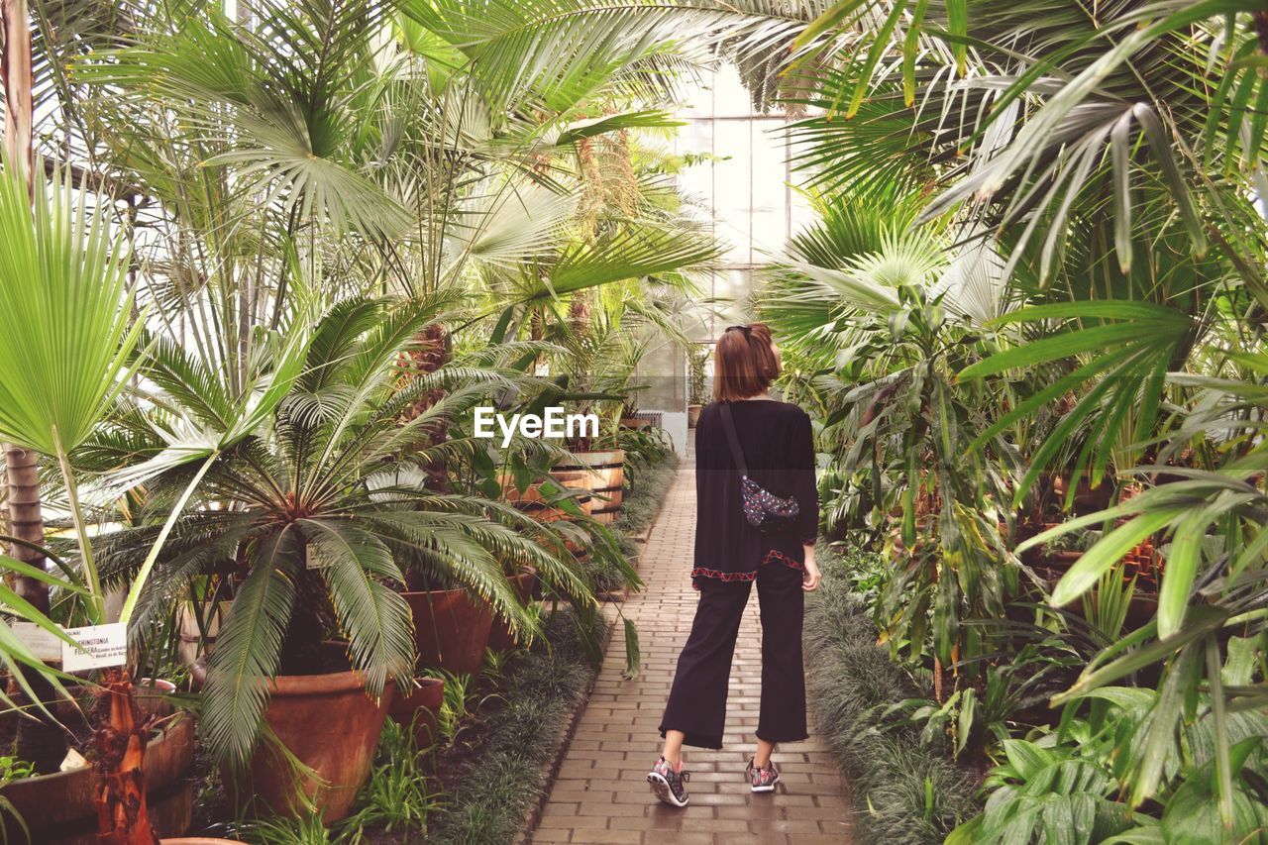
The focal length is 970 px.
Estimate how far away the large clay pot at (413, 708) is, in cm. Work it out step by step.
Edges: (423, 677), (423, 748)
True size ≈ 24.9 cm
Size in pixels = 748 - 677 = 71 px
Distance = focal length × true size / size in pixels = 970 × 24.9 / 71 = 340.2 cm
